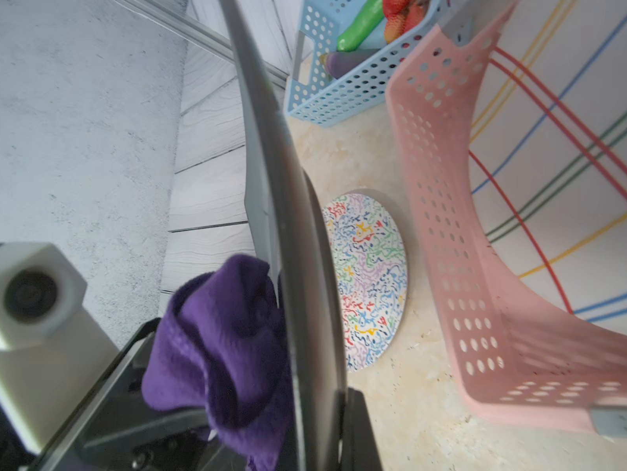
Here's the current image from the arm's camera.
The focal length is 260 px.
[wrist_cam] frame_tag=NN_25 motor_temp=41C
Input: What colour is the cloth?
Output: The cloth is purple.
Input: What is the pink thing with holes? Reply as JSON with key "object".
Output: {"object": "plastic basket"}
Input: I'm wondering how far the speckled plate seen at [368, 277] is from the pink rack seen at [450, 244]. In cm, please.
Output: 14 cm
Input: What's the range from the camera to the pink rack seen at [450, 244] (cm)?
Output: 23 cm
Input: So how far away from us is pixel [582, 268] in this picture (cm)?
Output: 17 cm
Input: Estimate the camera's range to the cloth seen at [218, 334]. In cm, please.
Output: 9 cm
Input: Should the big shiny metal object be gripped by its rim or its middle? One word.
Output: Rim
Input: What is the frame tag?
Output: It's NN_25.
